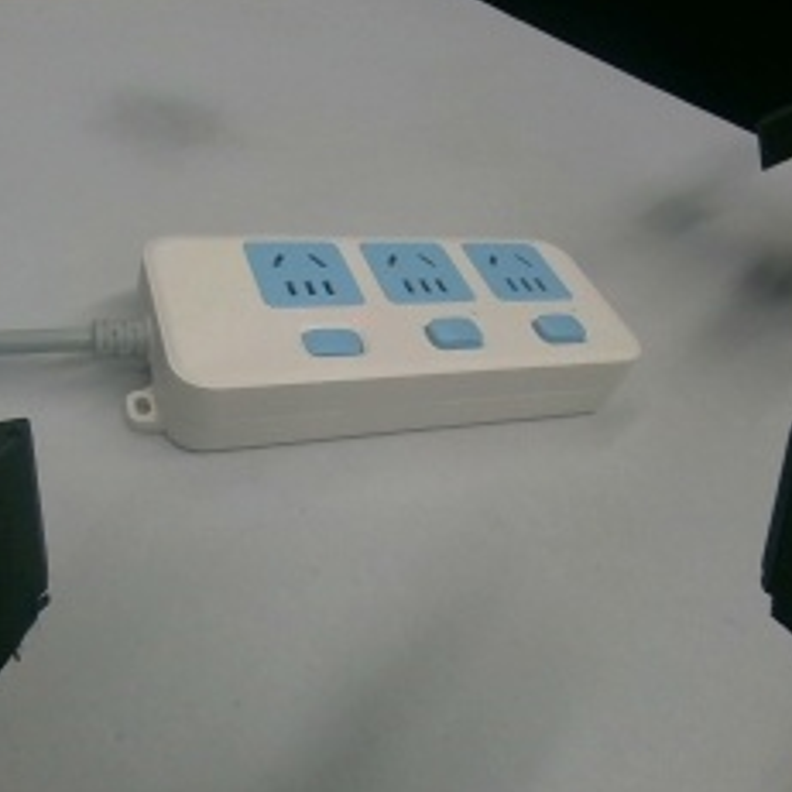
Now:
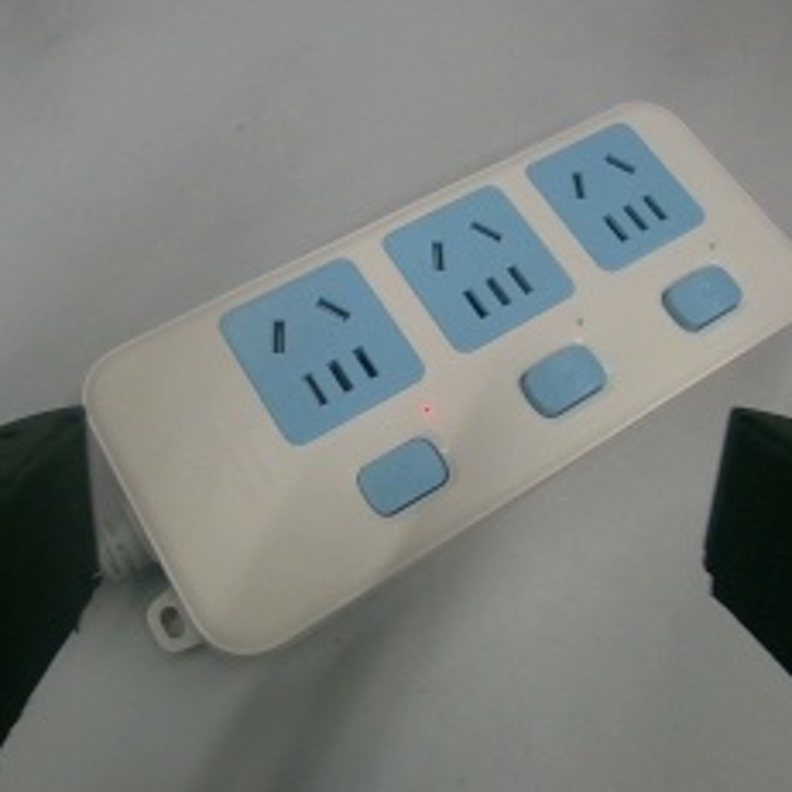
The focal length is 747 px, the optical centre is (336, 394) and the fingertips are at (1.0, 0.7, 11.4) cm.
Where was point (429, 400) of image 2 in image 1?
[362, 315]
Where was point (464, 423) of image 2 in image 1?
[382, 333]
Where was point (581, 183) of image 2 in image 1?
[495, 260]
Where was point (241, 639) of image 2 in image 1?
[198, 378]
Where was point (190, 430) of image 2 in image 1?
[204, 280]
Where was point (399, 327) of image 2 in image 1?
[355, 280]
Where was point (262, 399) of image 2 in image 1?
[256, 281]
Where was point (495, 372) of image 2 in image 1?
[410, 317]
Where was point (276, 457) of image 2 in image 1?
[254, 307]
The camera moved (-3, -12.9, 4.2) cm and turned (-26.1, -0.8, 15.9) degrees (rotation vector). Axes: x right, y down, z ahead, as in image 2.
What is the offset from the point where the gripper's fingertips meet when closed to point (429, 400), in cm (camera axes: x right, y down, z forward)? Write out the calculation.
Same point in image 1: (362, 315)
Lens distortion: small
With the camera's turn undone = (362, 315) rotated by (26.1, 0.8, -15.9) degrees = (298, -77)
Disparity in y = -77 - 400 = -477 px
Pixels from centre = -77 - 394 = -471 px
Depth = (focal length * move down - pixels from centre * move ahead) / disparity = (747 * (-12.9) - (-471) * 4.2) / (-477) = (-9636.3 - (-1978.2)) / (-477) = -7658.1 / (-477) = 16.1 cm
Right of the camera = (x - centre x) * depth / focal length = (429 - 336) * 16.1 / 747 = 2.0 cm
Down from the camera = (y - centre y) * depth / focal length = (400 - 394) * 16.1 / 747 = 0.1 cm
From the fingertips = (right, down, depth) - fingertips = (2.0, 0.1, 16.1) - (1.0, 0.7, 11.4) = (1.0, -0.6, 4.7) cm
Would closing now pinch that exact spot? no
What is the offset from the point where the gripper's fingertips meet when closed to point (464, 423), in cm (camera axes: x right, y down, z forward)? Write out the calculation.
Same point in image 1: (382, 333)
Lens distortion: small
With the camera's turn undone = (382, 333) rotated by (26.1, 0.8, -15.9) degrees = (326, -61)
Disparity in y = -61 - 423 = -484 px
Pixels from centre = -61 - 394 = -455 px
Depth = (focal length * move down - pixels from centre * move ahead) / disparity = (747 * (-12.9) - (-455) * 4.2) / (-484) = (-9636.3 - (-1911)) / (-484) = -7725.3 / (-484) = 16.0 cm
Right of the camera = (x - centre x) * depth / focal length = (464 - 336) * 16.0 / 747 = 2.7 cm
Down from the camera = (y - centre y) * depth / focal length = (423 - 394) * 16.0 / 747 = 0.6 cm
From the fingertips = (right, down, depth) - fingertips = (2.7, 0.6, 16.0) - (1.0, 0.7, 11.4) = (1.7, -0.1, 4.6) cm
Would closing now pinch that exact spot? no
